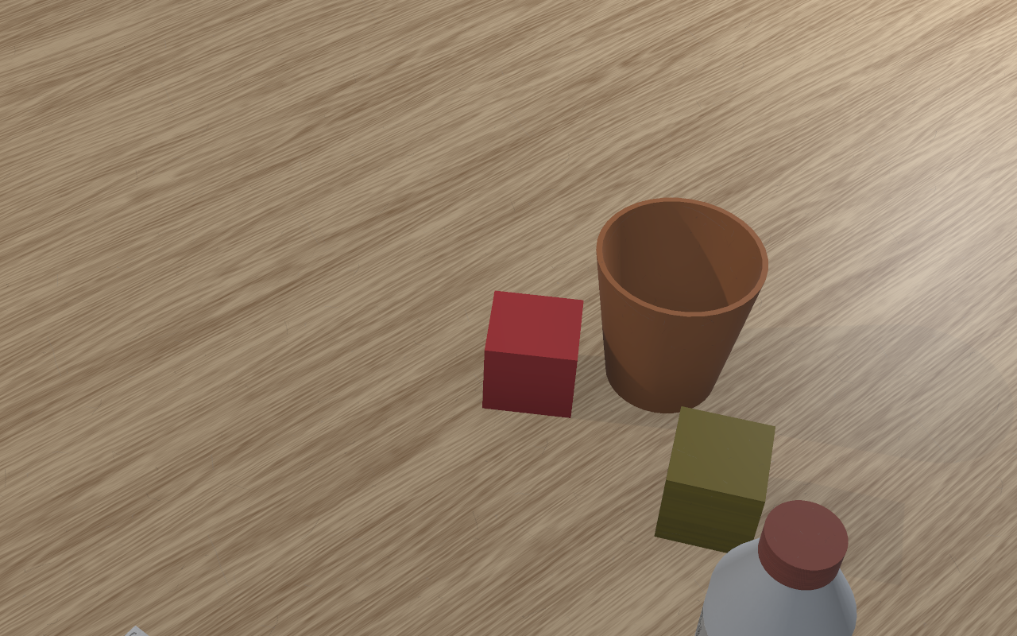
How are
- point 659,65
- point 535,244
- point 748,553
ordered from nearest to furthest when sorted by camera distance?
point 748,553 → point 535,244 → point 659,65

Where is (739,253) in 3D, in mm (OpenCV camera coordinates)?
(119, -33, 673)

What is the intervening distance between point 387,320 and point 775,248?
239 millimetres

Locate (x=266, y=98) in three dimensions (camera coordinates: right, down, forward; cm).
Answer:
(-16.1, -14.5, 86.6)

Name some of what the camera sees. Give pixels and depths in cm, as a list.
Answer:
- cube (715, 480): 60.5 cm

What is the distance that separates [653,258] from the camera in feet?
2.288

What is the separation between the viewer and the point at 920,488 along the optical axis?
26.14 inches

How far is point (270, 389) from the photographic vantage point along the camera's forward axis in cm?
69.2

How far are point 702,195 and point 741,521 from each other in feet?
0.876

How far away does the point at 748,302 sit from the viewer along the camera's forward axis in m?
0.629

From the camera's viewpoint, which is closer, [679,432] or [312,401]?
[679,432]

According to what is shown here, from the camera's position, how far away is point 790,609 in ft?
1.547

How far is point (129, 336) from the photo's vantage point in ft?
2.344

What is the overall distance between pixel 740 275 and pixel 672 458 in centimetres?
11.6

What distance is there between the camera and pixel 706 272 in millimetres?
695

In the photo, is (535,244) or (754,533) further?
(535,244)

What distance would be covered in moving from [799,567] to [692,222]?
0.868ft

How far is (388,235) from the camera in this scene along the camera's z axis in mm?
778
